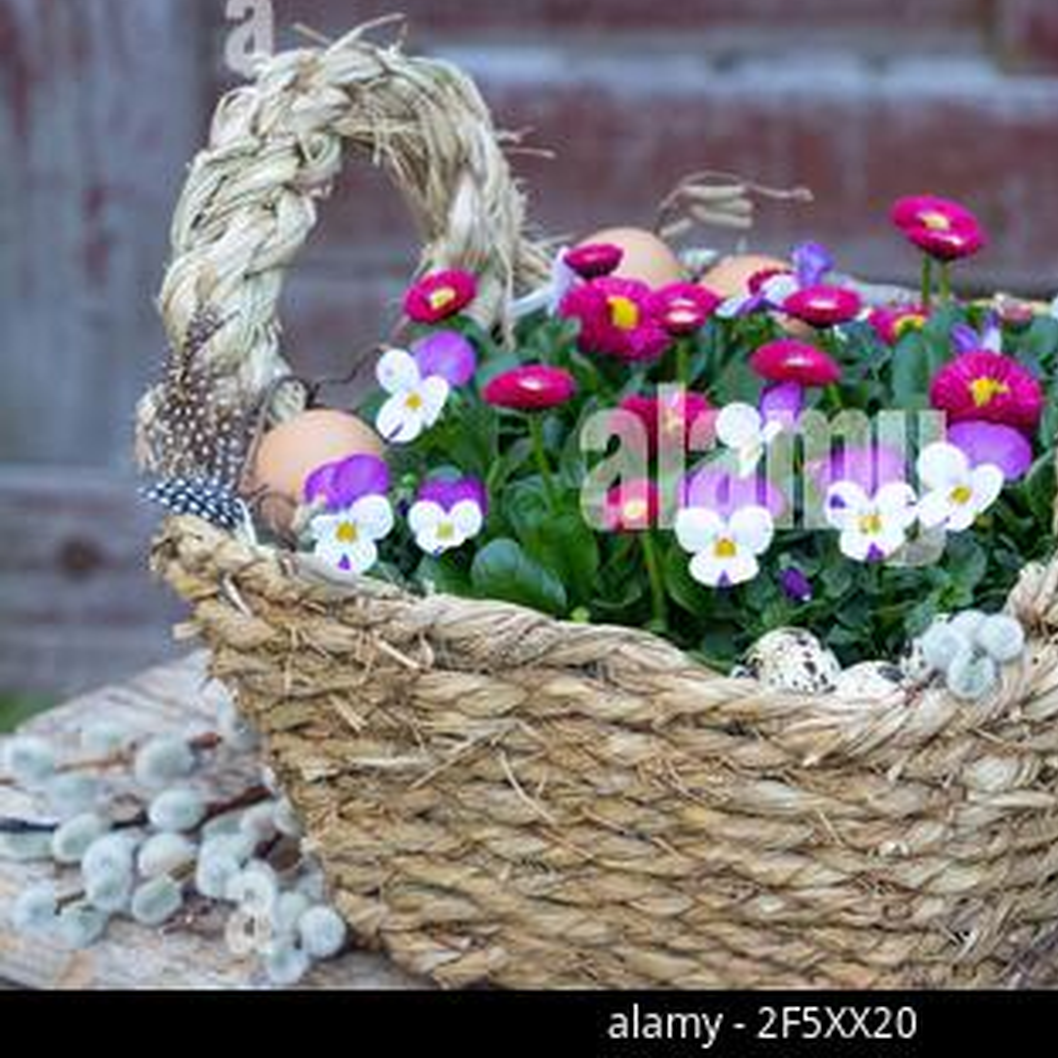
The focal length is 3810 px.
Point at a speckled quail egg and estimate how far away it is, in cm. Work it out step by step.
Location: (791, 662)
Endpoints: (747, 652), (839, 673)
Size in pixels = √((839 - 747)² + (673 - 652)²) = 94 px
Physical size ≈ 2.7 cm
Depth = focal length · physical size / size in pixels = 3810 · 2.7 / 94 = 109.4 cm
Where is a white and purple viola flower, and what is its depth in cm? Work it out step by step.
Location: (350, 510)
Endpoints: (344, 571), (354, 456)
Size in pixels = √((354 - 344)² + (571 - 456)²) = 115 px
Physical size ≈ 3.6 cm
Depth = focal length · physical size / size in pixels = 3810 · 3.6 / 115 = 119.3 cm
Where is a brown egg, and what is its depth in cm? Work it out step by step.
Location: (303, 459)
Endpoints: (256, 503), (354, 415)
Size in pixels = √((354 - 256)² + (503 - 415)²) = 132 px
Physical size ≈ 4.2 cm
Depth = focal length · physical size / size in pixels = 3810 · 4.2 / 132 = 121.2 cm
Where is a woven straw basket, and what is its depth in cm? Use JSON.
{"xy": [751, 778], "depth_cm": 110.1}
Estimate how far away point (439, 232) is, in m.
1.332
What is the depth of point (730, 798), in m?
1.105
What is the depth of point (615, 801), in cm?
112.0
